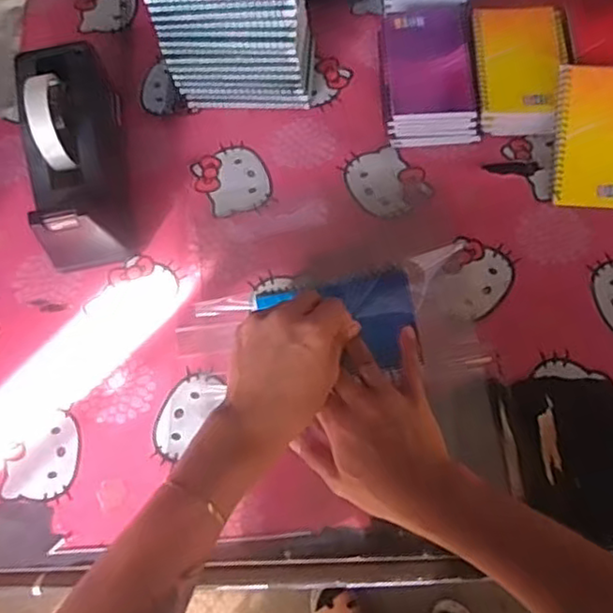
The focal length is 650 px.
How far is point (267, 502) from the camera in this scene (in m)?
0.56

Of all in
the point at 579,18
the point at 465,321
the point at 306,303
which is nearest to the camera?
the point at 306,303

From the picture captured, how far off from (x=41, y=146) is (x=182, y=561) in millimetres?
388

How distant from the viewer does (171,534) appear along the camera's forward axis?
403mm

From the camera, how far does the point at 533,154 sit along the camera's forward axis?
0.65m

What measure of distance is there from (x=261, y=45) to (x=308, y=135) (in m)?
0.10

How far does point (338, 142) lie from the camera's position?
0.68 meters

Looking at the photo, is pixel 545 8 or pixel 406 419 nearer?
pixel 406 419

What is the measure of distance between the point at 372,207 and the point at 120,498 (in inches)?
14.03

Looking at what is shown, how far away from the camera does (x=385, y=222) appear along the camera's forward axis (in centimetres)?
64.4

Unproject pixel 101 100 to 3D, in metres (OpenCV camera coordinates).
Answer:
(-0.205, -0.207, 0.657)

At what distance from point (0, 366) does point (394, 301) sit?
0.38 metres

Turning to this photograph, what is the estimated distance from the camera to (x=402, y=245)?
24.93 inches

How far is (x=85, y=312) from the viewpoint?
638mm

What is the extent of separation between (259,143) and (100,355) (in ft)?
0.88

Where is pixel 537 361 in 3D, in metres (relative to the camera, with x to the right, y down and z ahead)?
(0.208, 0.049, 0.579)

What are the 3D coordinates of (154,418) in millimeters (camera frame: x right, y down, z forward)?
(-136, 100, 596)

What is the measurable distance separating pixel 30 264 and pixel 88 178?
117 millimetres

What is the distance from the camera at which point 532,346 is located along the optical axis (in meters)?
0.59

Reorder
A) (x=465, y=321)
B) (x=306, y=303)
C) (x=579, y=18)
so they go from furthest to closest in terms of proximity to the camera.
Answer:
(x=579, y=18)
(x=465, y=321)
(x=306, y=303)

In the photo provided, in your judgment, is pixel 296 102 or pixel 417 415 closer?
pixel 417 415

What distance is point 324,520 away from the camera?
55.2 centimetres
